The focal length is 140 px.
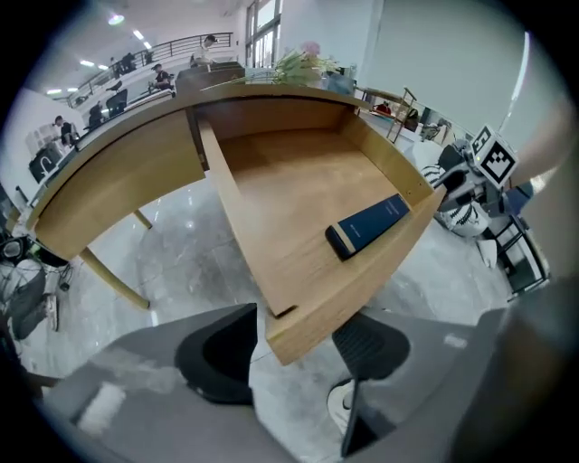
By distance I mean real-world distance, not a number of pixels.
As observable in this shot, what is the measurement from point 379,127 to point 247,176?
193.8 cm

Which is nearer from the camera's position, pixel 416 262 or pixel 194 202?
pixel 416 262

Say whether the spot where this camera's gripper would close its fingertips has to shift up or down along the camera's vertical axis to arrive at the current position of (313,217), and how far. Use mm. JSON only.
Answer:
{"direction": "up", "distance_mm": 75}

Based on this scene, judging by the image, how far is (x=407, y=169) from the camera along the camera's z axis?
20.9 centimetres

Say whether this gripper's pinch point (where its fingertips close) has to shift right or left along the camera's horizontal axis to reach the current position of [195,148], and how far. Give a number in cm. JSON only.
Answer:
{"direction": "left", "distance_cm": 15.5}

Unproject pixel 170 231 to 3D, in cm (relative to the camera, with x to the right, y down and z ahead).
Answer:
(-55.5, -1.6, 49.7)

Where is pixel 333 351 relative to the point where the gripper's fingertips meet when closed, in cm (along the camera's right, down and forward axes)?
(10.4, 26.9, 19.0)

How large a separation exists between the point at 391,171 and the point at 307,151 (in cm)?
18.1

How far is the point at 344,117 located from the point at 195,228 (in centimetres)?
65.7

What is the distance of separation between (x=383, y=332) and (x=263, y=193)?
184 mm

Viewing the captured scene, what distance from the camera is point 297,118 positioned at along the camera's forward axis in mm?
232

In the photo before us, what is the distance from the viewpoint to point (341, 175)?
21.7 centimetres

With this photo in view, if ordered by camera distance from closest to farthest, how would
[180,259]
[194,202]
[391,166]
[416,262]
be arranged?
[391,166]
[180,259]
[416,262]
[194,202]

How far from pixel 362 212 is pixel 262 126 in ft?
0.782

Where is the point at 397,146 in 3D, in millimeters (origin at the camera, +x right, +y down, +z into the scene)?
(1233, -1047, 1201)

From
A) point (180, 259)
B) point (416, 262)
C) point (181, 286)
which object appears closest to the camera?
point (181, 286)

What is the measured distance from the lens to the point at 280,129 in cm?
23.8

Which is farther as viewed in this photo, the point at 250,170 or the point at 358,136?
the point at 358,136

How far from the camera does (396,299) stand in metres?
0.386

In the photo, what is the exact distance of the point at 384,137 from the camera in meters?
0.221

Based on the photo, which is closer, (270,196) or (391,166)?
(270,196)

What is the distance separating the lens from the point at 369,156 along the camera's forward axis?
0.839 ft

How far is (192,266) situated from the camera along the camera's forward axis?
0.417 m

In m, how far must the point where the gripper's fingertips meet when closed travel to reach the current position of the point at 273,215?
0.102

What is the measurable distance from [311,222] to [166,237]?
0.658 m

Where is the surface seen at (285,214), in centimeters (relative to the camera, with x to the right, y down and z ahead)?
(-0.9, -2.5, 16.7)

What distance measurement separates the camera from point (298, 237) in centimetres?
16.0
